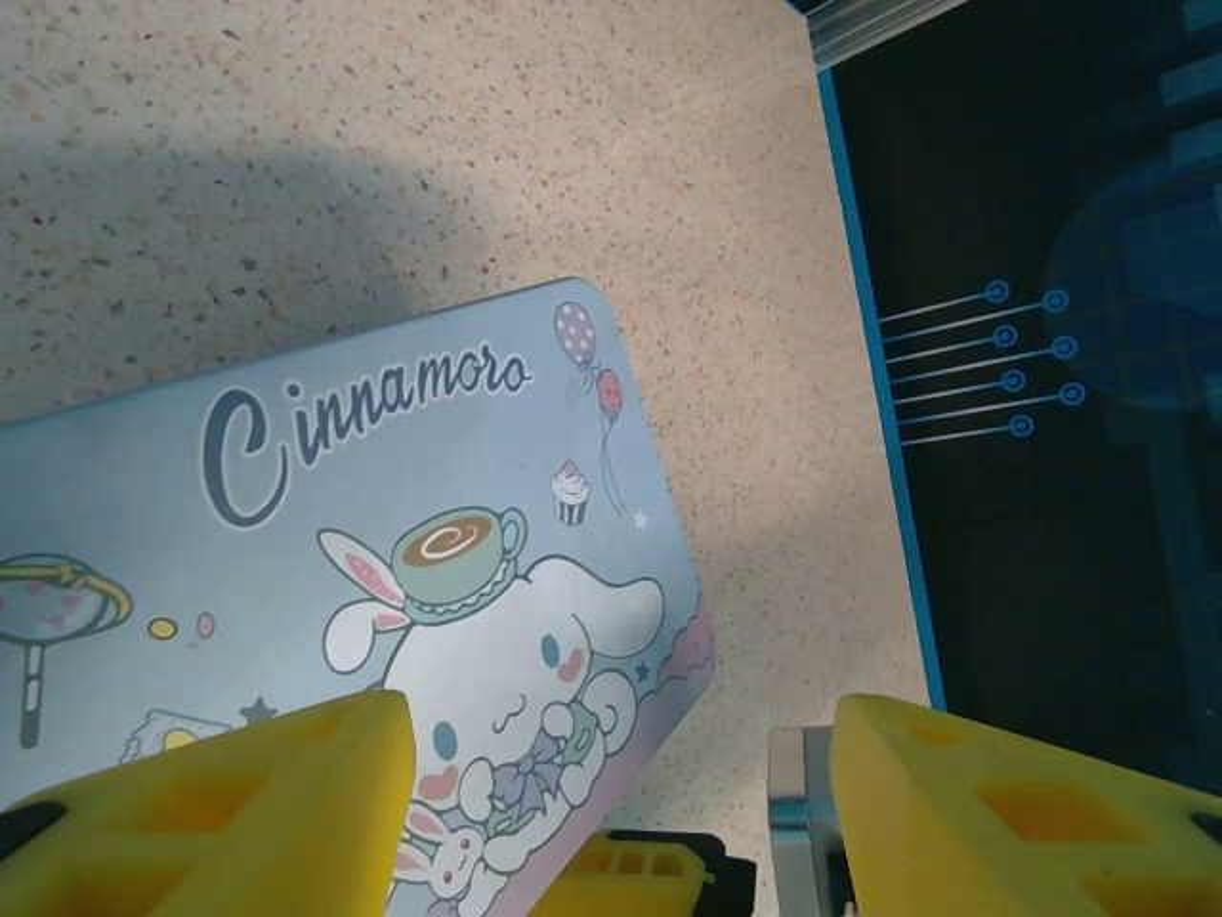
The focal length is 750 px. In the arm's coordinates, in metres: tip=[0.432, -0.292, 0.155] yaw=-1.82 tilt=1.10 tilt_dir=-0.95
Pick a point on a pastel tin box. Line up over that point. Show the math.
Pastel tin box: at (422, 507)
Spot straight below the gripper: (163, 696)
Gap right in the picture ≈ 0.015 m
Gap up in the picture ≈ 0.040 m
Picture right, in the arm's axes = (cos(yaw), sin(yaw)) = (cos(-1.82), sin(-1.82)) = (-0.247, -0.969)
Picture up, in the arm's axes = (-sin(yaw), cos(yaw)) = (0.969, -0.247)
Move = gap right · picture right + gap up · picture up = 0.015 · (-0.247, -0.969) + 0.040 · (0.969, -0.247) = (0.035, -0.024) m
Target = tip + move = (0.432, -0.292) + (0.035, -0.024) = (0.467, -0.316) m
Distance to move = √(0.035² + (-0.024)²) = 0.042 m
Lined up before the move (within 0.02 m)? 0.042 ≥ 0.02, so no
